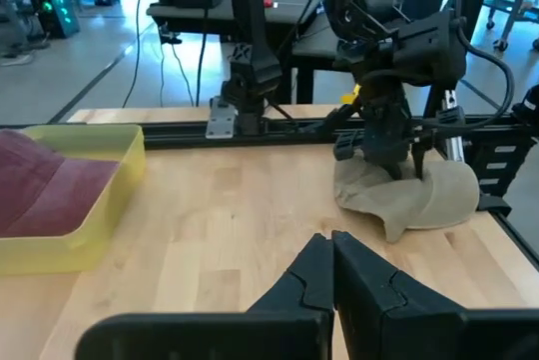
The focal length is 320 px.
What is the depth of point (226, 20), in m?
0.921
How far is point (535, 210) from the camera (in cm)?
179.1
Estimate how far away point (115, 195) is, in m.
0.430
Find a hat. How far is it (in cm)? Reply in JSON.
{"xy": [431, 203], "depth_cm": 45.4}
